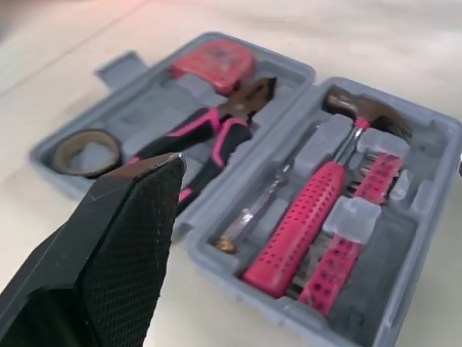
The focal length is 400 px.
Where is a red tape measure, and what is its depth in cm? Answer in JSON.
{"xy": [212, 62], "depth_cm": 33.6}
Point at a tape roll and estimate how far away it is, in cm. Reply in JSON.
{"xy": [86, 153], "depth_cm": 26.4}
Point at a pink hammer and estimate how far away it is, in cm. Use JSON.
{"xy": [308, 211], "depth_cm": 24.3}
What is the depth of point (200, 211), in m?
0.235
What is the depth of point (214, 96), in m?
0.317
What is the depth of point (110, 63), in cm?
30.8
